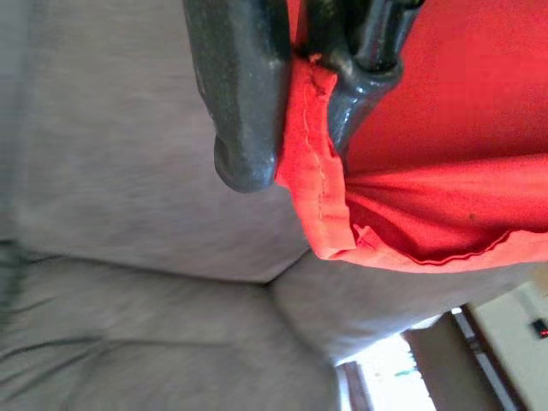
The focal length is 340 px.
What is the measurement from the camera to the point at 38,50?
333mm

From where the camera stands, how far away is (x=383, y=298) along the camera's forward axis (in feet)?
1.945

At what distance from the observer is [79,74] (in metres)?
0.347

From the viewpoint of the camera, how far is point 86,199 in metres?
0.465

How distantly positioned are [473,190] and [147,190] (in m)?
0.429

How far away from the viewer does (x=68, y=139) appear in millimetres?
394

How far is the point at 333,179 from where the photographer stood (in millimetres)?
65

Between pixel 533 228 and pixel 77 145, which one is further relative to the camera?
pixel 77 145

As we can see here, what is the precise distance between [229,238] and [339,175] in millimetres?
513

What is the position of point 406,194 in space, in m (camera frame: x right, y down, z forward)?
(0.037, -0.003, 0.097)

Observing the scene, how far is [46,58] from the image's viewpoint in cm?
33.8

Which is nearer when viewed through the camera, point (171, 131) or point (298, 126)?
point (298, 126)

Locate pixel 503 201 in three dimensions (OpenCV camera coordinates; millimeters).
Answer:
(64, -1, 95)

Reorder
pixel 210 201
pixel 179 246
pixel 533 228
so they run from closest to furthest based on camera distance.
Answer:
pixel 533 228
pixel 210 201
pixel 179 246

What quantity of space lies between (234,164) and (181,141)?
356 mm

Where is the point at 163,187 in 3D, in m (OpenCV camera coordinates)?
(-0.152, -0.023, 0.456)

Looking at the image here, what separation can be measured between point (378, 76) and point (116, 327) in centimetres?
63.0

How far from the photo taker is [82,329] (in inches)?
21.61

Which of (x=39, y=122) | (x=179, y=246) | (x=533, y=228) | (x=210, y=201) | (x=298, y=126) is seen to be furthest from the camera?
(x=179, y=246)

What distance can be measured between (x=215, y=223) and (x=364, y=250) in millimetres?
461

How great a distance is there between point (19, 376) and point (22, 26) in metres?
0.480

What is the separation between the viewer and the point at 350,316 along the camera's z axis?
65.7 cm

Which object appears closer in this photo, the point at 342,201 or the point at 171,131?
the point at 342,201
